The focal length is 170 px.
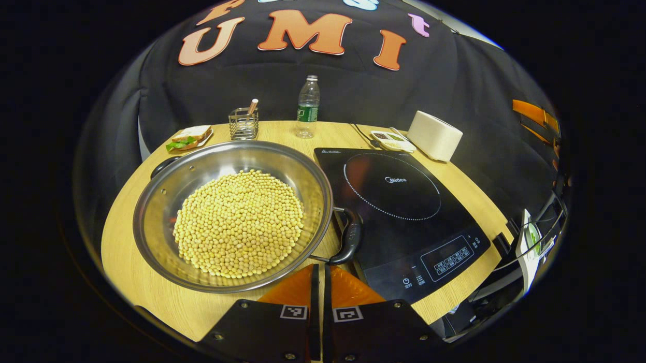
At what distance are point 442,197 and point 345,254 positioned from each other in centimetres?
26.2

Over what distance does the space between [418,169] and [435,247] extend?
23.8 cm

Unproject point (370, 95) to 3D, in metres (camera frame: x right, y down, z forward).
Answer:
(0.237, -0.491, 0.704)

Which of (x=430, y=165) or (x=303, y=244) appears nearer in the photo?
(x=303, y=244)

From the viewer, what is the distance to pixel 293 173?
0.868 feet

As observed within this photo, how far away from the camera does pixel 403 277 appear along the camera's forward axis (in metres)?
0.142

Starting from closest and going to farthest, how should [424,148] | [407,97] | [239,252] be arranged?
[239,252] < [424,148] < [407,97]

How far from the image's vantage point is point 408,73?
2.006ft

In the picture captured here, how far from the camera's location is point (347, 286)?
3.74 inches

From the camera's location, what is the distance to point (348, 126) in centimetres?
69.5

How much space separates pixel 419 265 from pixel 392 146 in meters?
0.457

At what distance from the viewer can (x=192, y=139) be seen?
356 millimetres

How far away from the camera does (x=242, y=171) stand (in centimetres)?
28.0

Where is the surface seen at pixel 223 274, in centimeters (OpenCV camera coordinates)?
(-11.2, 11.8, 13.4)

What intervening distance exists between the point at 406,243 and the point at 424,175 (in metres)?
0.225

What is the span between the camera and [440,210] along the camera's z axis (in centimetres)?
24.4

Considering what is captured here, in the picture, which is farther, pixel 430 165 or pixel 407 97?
pixel 407 97

